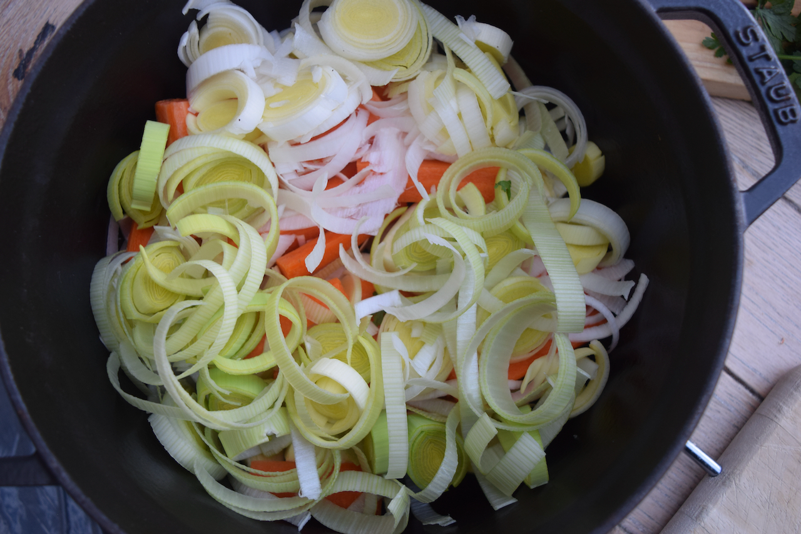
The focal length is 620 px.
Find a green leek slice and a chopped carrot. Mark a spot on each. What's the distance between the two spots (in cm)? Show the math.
Green leek slice: at (149, 165), depth ≈ 25.5 cm
Chopped carrot: at (435, 174), depth ≈ 27.1 cm
Offset in the image plane ≈ 11.8 cm
Depth offset = 27.1 − 25.5 = 1.6 cm
Straight-line distance = √(offset in the image plane² + depth offset²) = √(11.8² + 1.6²) = 11.9 cm
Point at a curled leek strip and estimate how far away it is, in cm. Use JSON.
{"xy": [214, 167], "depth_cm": 26.3}
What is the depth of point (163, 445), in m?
0.25
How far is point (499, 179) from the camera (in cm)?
26.7
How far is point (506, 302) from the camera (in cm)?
25.9
